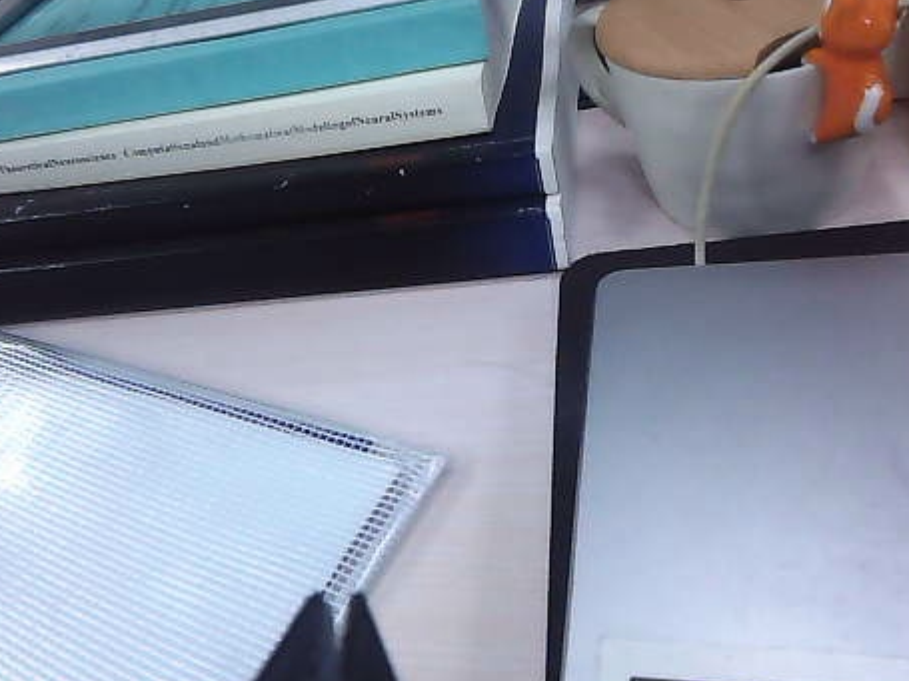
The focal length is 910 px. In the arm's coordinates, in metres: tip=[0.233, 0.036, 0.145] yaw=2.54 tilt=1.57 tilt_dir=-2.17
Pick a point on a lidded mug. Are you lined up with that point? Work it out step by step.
Lidded mug: at (738, 86)
Where the gripper would land if it went straight down: below the image
Error right in the image ≈ 0.095 m
Error up in the image ≈ 0.220 m
Image right, in the arm's axes = (cos(yaw), sin(yaw)) = (cos(2.54), sin(2.54)) = (-0.824, 0.566)
Image up, in the arm's axes = (-sin(yaw), cos(yaw)) = (-0.566, -0.824)
Move = error right · image right + error up · image up = 0.095 · (-0.824, 0.566) + 0.220 · (-0.566, -0.824) = (-0.203, -0.128) m
Target = tip + move = (0.233, 0.036) + (-0.203, -0.128) = (0.030, -0.092) m
Distance to move = √((-0.203)² + (-0.128)²) = 0.240 m
Lined up (within 0.02 m)? 0.240 ≥ 0.02, so no
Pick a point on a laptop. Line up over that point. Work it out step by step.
Laptop: at (818, 458)
Where the gripper would land if it went straight down: below the image
Error right in the image ≈ 0.080 m
Error up in the image ≈ 0.102 m
Image right, in the arm's axes = (cos(yaw), sin(yaw)) = (cos(2.54), sin(2.54)) = (-0.824, 0.566)
Image up, in the arm's axes = (-sin(yaw), cos(yaw)) = (-0.566, -0.824)
Move = error right · image right + error up · image up = 0.080 · (-0.824, 0.566) + 0.102 · (-0.566, -0.824) = (-0.124, -0.039) m
Target = tip + move = (0.233, 0.036) + (-0.124, -0.039) = (0.109, -0.003) m
Distance to move = √((-0.124)² + (-0.039)²) = 0.130 m
Lined up before moving (within 0.02 m)? 0.130 ≥ 0.02, so no
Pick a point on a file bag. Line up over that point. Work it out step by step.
File bag: at (58, 536)
Where the gripper would land if it went straight down: below the image
Error right in the image ≈ -0.146 m
Error up in the image ≈ 0.139 m
Image right, in the arm's axes = (cos(yaw), sin(yaw)) = (cos(2.54), sin(2.54)) = (-0.824, 0.566)
Image up, in the arm's axes = (-sin(yaw), cos(yaw)) = (-0.566, -0.824)
Move = error right · image right + error up · image up = -0.146 · (-0.824, 0.566) + 0.139 · (-0.566, -0.824) = (0.042, -0.197) m
Target = tip + move = (0.233, 0.036) + (0.042, -0.197) = (0.275, -0.161) m
Distance to move = √(0.042² + (-0.197)²) = 0.201 m
Lined up before moving (within 0.02 m)? 0.201 ≥ 0.02, so no
